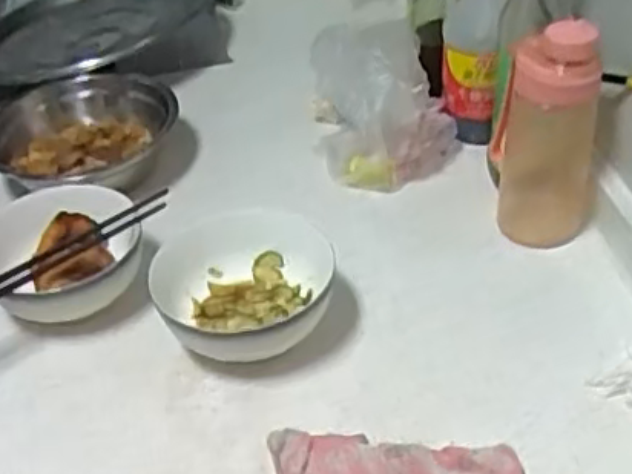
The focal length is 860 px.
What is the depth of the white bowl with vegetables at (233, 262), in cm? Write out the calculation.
Edge pixels: (147, 283), (333, 283)
Actual span: about 15.3 cm
Span in pixels = 333 - 147 = 186 px
Distance = focal length * actual span / span in pixels = 860 * 15.3 / 186 = 70.7 cm
